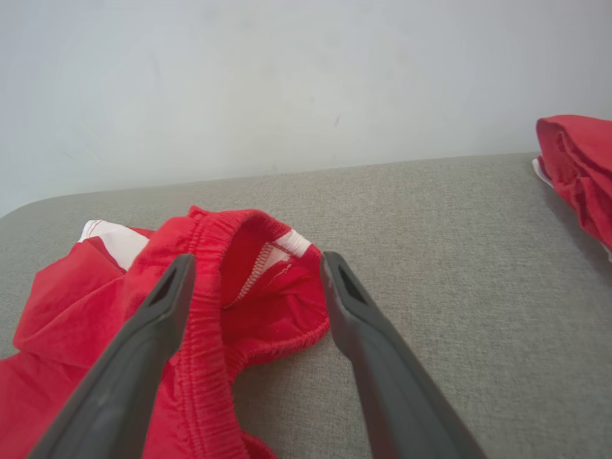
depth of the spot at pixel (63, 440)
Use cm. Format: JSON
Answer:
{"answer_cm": 4.8}
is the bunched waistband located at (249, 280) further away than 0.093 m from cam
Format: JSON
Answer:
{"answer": true}
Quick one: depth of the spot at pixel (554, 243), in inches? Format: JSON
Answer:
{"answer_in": 8.5}
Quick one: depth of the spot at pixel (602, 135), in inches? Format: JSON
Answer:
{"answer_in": 9.1}
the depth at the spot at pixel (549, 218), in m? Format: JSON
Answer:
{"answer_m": 0.234}
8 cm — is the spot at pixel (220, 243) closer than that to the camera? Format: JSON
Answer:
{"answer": false}
